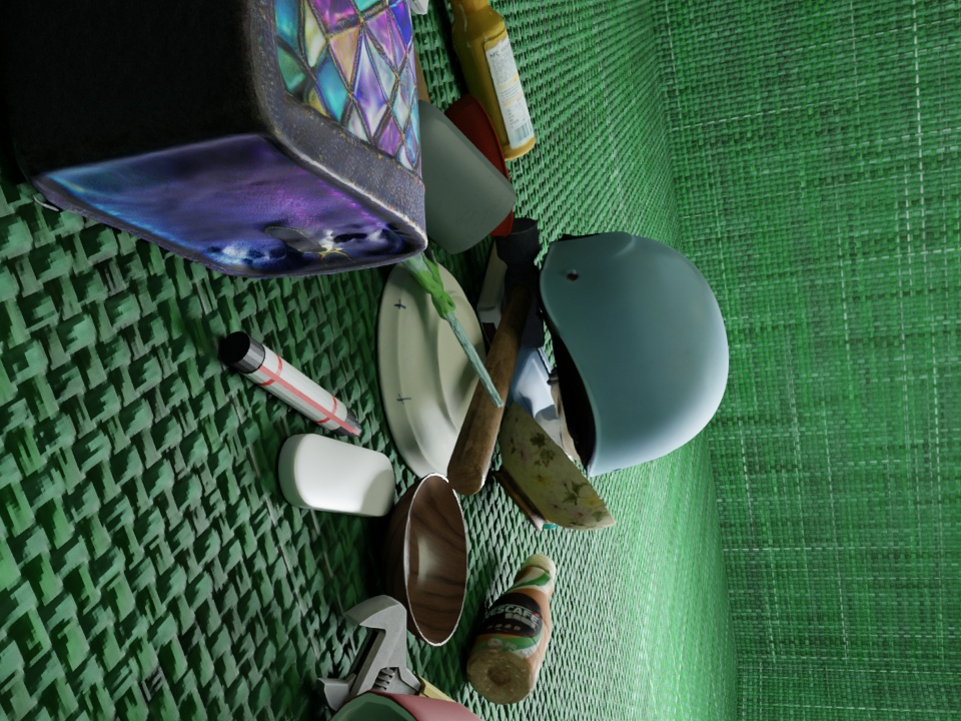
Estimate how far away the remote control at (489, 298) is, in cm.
91.8
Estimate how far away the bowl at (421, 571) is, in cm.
65.3
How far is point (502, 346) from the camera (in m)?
0.731
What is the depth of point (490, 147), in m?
0.754
